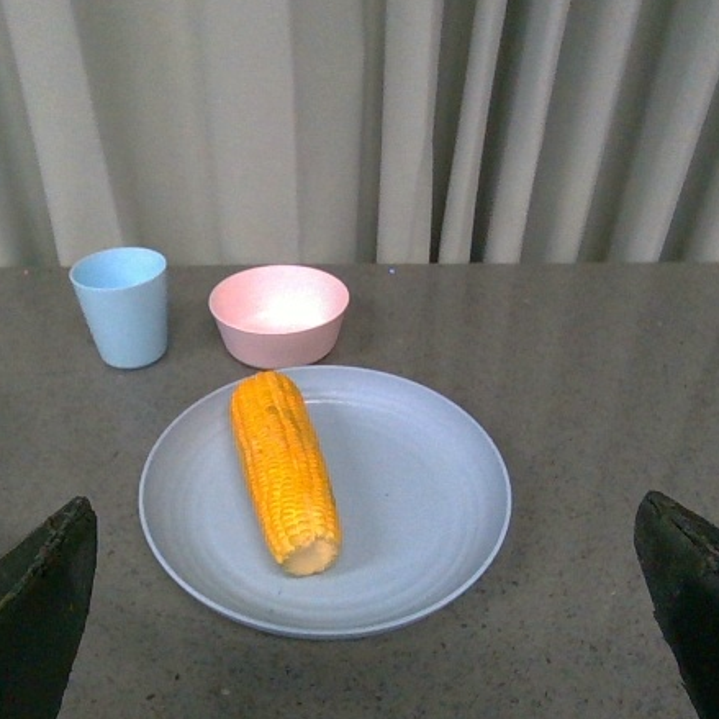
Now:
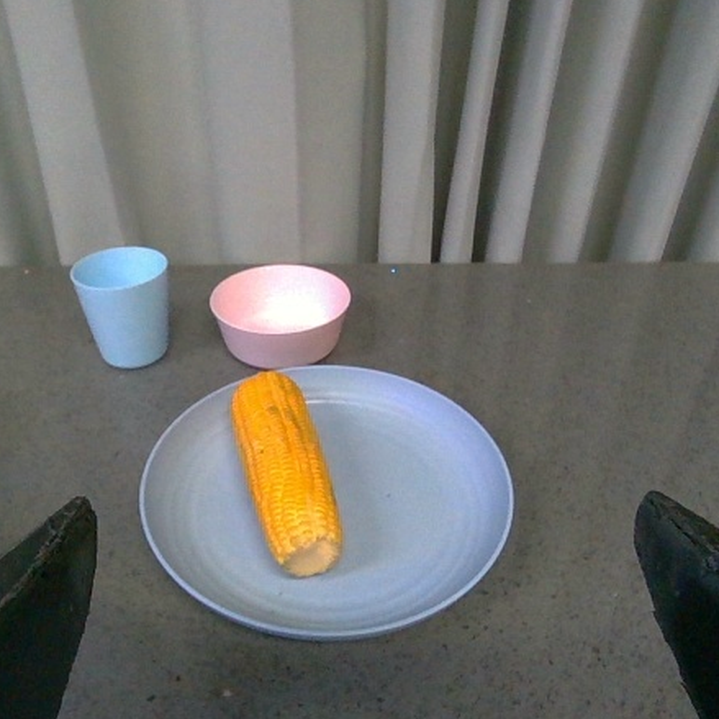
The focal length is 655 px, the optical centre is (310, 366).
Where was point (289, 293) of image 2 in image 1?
[287, 294]
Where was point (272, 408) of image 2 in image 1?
[271, 408]
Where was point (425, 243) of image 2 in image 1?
[423, 243]
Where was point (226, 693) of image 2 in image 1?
[225, 692]
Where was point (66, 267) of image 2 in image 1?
[65, 268]
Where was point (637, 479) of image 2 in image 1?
[635, 478]
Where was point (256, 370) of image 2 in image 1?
[255, 371]
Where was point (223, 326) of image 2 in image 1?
[222, 327]
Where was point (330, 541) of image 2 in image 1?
[328, 540]
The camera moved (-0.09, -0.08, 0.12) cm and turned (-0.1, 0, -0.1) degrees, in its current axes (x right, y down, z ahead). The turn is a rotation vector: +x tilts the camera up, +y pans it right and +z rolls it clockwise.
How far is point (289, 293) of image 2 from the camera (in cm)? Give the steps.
In image 1: (287, 294)
Lens distortion: small
Without the rotation = (287, 294) rotated by (0.1, 0, 0.1) degrees = (287, 293)
Disparity in x = 287 - 289 = -2 px, too small to triangulate
Estimated depth ≈ 60.1 cm
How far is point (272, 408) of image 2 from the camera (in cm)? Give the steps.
In image 1: (271, 408)
Lens distortion: small
Without the rotation = (271, 408) rotated by (0.1, 0, 0.1) degrees = (271, 407)
Disparity in x = 271 - 272 = -1 px, too small to triangulate
Estimated depth ≈ 41.2 cm
